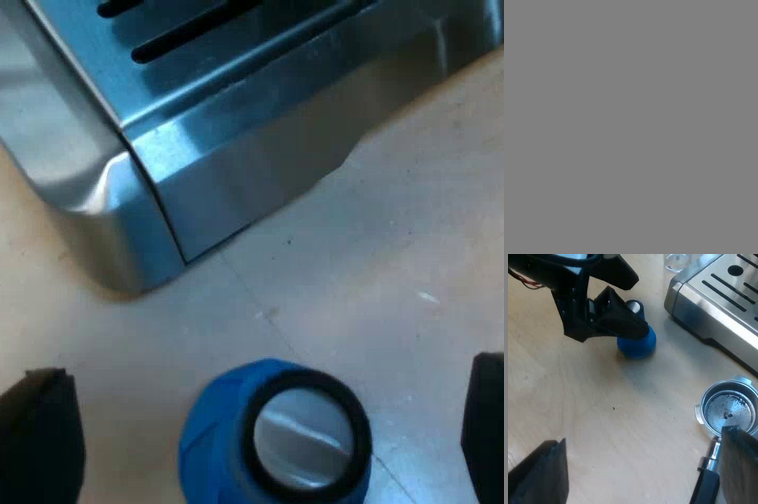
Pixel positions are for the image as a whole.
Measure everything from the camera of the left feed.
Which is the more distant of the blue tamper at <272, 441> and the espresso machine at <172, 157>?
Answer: the espresso machine
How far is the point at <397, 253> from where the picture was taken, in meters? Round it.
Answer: ~0.20 m
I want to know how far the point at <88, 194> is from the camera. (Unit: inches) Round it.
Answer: ~6 in
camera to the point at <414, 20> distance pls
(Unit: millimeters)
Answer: ~171 mm
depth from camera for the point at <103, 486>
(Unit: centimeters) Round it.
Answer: ~17 cm
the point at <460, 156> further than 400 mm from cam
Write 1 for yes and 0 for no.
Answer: 0
